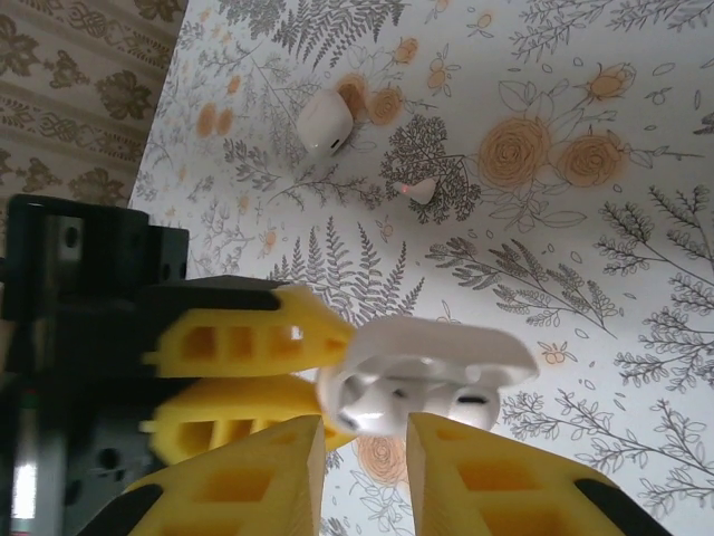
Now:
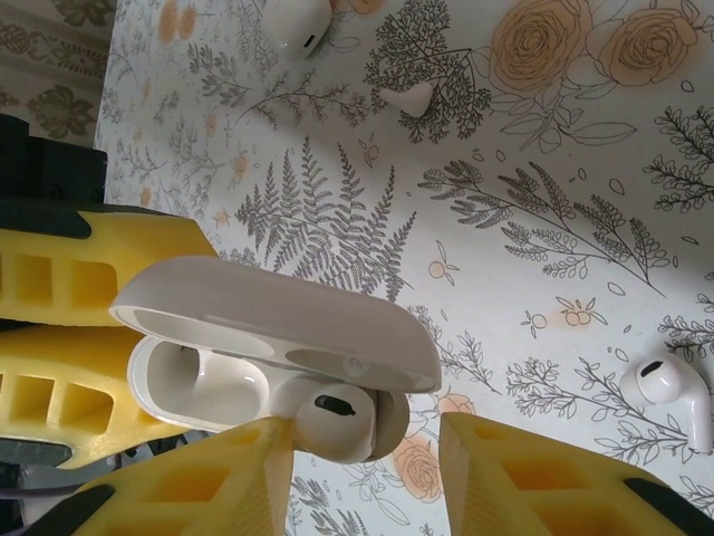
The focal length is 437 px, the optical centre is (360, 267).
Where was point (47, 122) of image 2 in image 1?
[83, 198]
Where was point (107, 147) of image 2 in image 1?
hidden
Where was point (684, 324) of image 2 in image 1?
[631, 358]
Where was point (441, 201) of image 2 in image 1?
[444, 269]
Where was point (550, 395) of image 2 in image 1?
[538, 421]
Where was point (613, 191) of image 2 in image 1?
[573, 260]
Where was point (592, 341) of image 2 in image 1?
[567, 375]
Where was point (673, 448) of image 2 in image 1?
[633, 456]
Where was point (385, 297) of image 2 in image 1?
hidden
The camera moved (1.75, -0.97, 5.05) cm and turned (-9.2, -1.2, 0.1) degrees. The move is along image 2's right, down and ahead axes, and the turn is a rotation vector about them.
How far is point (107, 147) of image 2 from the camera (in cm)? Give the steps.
Match in image 1: hidden, so can't triangulate
Estimated depth ≈ 50.2 cm
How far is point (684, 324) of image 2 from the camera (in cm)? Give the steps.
Match in image 1: (631, 358)
Lens distortion: small
With the camera's turn undone = (631, 358) rotated by (9.2, 1.2, -0.1) degrees = (638, 287)
Disparity in x = 638 − 684 = -46 px
Pixels from centre = 638 − 360 = 278 px
Depth = (focal length × move right − pixels from centre × move ahead) ÷ disparity = (437 × 1.75 − 278 × 5.05) ÷ (-46) = (764.75 − 1403.9) ÷ (-46) = -639.15 ÷ (-46) = 13.9 cm
